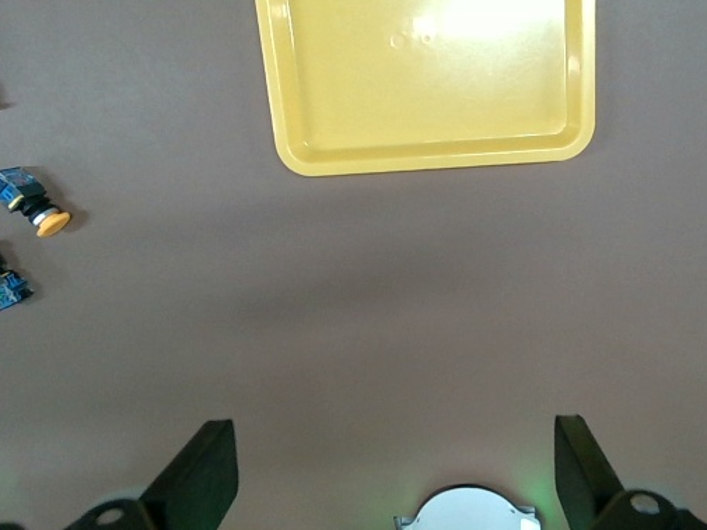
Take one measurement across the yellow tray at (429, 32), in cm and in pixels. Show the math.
Actual size ≈ 33.1 cm
Opposite edges: (261, 40), (594, 19)
Apparent size = √((594 - 261)² + (40 - 19)²) = 334 px
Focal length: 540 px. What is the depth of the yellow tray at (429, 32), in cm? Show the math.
Distance from the camera = focal length · actual size / apparent size = 540 · 33.1 / 334 = 53.5 cm
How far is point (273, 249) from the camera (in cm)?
62.9
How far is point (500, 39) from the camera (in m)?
0.554
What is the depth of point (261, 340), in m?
0.662
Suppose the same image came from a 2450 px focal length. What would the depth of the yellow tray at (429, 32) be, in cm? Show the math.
Distance from the camera = focal length · actual size / apparent size = 2450 · 33.1 / 334 = 242.8 cm
